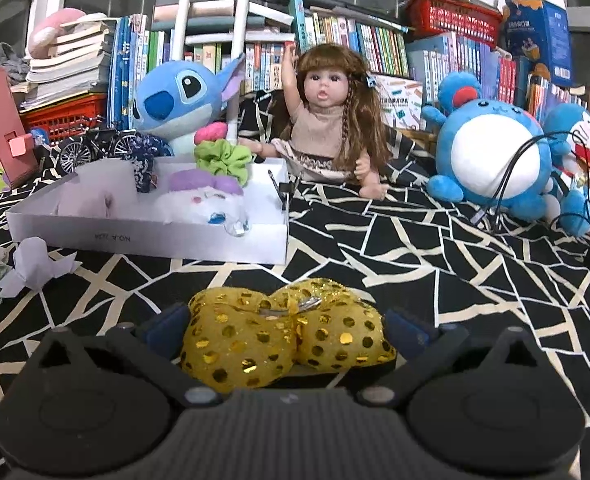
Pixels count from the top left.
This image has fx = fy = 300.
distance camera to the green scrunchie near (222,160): 36.7 cm.
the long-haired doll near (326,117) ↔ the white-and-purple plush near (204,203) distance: 27.1 cm.
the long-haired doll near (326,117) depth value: 42.1 cm.
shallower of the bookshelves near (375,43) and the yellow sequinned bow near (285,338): The yellow sequinned bow.
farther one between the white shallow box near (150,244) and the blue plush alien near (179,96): The blue plush alien.
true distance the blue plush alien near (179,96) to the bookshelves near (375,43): 39.9 cm.
